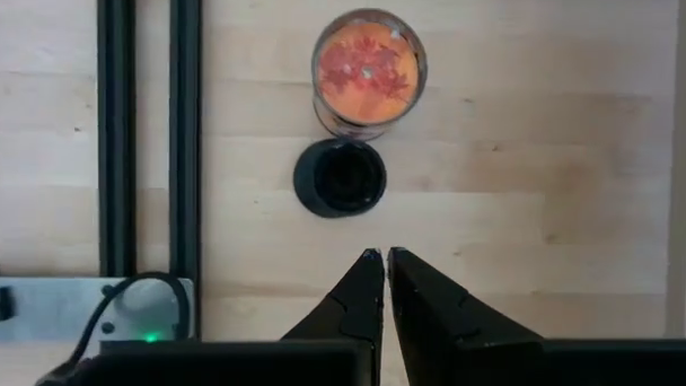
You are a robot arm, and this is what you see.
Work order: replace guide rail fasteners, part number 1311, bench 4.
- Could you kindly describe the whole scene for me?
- A light wooden surface is seen from above, with a dark, round, cup-like object touching or nearly touching a round container with an orange and red top. Two black rails run down the left side to a silver metal plate with a black cable and a glowing green light. The black fingers of a gripper reach in from the bottom edge.
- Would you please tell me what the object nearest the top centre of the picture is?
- It is a round container with an orange top bearing a red leaf-like pattern.
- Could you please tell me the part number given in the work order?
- The part number is 1311.
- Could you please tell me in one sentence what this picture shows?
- The picture looks down past a black gripper at a light wooden surface holding a round container with an orange and red top and a black cup-like object.
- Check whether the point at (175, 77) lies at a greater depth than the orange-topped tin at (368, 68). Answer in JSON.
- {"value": true}
